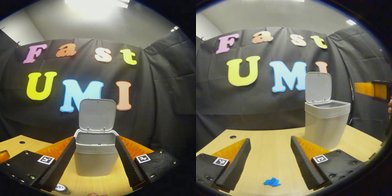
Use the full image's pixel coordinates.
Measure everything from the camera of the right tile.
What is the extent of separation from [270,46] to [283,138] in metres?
0.929

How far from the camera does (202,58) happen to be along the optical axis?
48.1 centimetres

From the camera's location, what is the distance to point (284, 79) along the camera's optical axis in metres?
0.741

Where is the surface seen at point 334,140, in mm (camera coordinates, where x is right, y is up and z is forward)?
(253, -262, 410)

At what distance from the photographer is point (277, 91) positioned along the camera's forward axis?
730 millimetres

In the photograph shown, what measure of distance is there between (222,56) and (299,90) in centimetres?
86.5

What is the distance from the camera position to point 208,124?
1.844 ft

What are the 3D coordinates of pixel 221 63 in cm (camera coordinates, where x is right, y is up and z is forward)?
(-67.6, 41.3, 57.3)

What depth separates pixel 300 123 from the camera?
80.6 cm

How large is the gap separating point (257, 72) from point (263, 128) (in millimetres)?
587

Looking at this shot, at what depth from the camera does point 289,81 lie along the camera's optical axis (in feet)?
2.468

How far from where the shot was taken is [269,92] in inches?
28.12

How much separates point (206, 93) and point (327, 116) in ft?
3.449

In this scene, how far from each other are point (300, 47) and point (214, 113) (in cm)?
118.5

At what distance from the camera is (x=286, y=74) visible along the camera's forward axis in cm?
74.1

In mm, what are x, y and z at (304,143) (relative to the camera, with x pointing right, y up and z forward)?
(22, -80, 120)

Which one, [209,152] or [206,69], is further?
[206,69]

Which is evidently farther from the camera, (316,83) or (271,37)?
(271,37)

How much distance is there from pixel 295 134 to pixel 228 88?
0.751m

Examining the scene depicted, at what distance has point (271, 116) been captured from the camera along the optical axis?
734 millimetres

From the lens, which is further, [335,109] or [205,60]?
[205,60]
